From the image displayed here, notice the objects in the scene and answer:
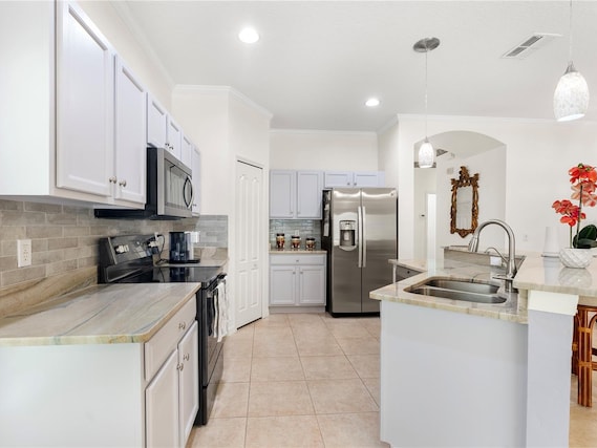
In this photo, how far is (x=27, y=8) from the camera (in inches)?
37.6

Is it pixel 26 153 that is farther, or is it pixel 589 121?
pixel 589 121

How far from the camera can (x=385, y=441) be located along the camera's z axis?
5.31ft

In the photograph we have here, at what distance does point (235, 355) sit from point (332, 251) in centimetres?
189

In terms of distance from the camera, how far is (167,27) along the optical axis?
7.55ft

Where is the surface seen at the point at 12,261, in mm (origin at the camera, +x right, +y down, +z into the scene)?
(-1162, 153, 1163)

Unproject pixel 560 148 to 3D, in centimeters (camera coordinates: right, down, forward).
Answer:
(371, -107, 446)

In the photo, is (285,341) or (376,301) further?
(376,301)

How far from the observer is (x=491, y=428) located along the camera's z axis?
1371mm

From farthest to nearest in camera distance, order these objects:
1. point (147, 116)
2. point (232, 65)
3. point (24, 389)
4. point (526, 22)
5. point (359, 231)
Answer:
1. point (359, 231)
2. point (232, 65)
3. point (526, 22)
4. point (147, 116)
5. point (24, 389)

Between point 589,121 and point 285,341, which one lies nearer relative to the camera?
point 285,341

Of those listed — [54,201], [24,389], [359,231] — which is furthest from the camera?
[359,231]

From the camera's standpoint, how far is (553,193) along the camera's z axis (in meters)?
4.41

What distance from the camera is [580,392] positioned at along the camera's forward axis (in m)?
2.18

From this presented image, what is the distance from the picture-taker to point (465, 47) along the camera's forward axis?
2.65 metres

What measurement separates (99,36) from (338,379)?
2.66m

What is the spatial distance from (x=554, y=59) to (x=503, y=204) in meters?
2.08

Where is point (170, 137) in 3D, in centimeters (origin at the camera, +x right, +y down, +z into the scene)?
(-98, -66, 225)

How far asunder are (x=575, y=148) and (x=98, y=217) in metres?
5.90

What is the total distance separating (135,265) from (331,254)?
8.64 feet

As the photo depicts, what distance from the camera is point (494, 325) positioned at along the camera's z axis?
4.49 feet

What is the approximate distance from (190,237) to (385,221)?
2602 mm

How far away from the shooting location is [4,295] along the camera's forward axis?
3.63ft
